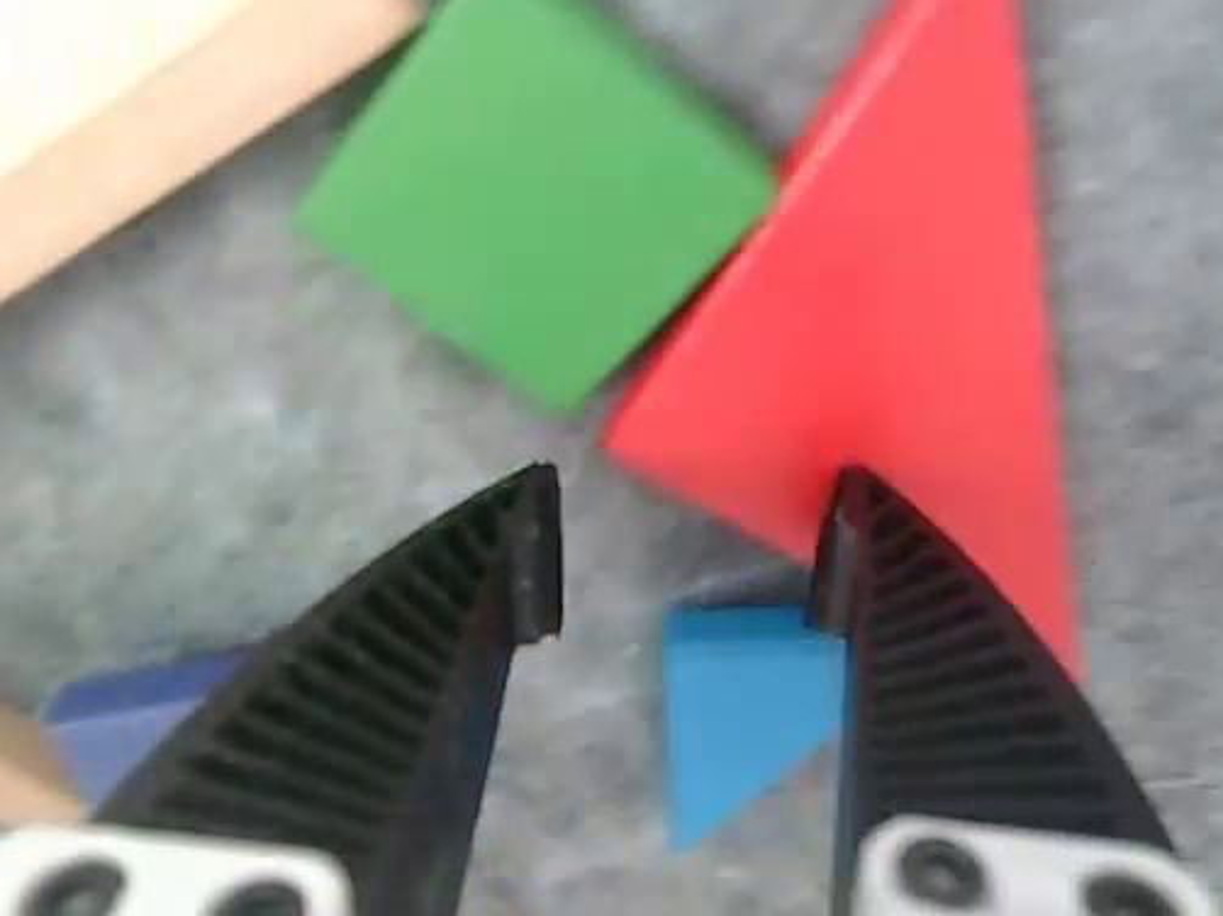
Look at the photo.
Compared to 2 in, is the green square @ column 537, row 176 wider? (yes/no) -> no
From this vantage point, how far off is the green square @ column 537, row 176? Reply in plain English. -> The depth is 4.2 in.
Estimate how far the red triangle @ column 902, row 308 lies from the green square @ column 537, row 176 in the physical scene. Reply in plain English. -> Roughly 1.6 in in a straight line.
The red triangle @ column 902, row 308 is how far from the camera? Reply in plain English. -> 4.6 in.
